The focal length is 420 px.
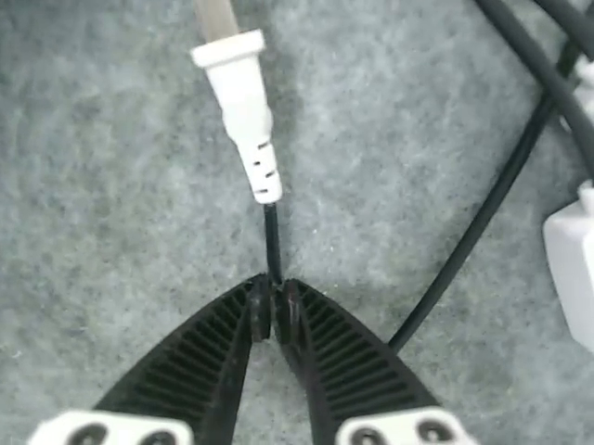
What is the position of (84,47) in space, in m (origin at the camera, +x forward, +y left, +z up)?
(0.098, 0.051, 0.041)

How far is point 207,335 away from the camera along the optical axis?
3.93 inches

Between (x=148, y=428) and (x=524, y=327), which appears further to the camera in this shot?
(x=524, y=327)

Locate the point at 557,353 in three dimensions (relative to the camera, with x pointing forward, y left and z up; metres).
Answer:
(0.140, -0.084, -0.044)

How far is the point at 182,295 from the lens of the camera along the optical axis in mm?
118

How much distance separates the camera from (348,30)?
0.339 feet

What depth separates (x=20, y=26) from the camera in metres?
0.10

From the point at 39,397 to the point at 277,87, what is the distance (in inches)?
4.38

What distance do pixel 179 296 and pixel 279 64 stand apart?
0.07 m

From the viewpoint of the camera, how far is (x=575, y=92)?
10.9 cm

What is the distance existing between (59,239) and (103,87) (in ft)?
0.13

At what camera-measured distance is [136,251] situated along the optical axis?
113mm

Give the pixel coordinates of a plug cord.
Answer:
[271, 237]

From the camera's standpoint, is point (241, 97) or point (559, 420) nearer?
point (241, 97)

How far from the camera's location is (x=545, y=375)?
0.14m

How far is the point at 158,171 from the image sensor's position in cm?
10.7

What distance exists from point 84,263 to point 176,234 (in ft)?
0.08

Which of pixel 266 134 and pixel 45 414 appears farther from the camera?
pixel 45 414
